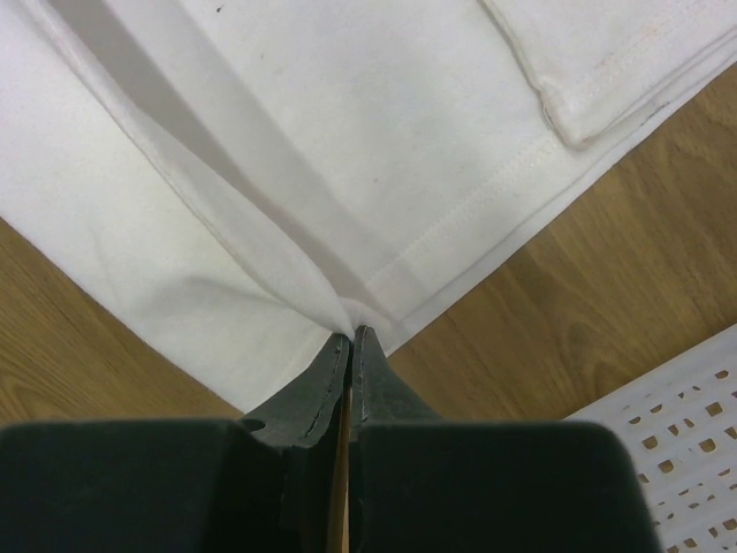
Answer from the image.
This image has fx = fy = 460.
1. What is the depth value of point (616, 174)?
16.2 centimeters.
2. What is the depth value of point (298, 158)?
16.2 centimeters.
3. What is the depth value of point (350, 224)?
17.0 centimeters.
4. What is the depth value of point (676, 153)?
15.9 centimeters.
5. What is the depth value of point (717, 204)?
16.5 centimeters.
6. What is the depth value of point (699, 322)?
18.1 centimeters.
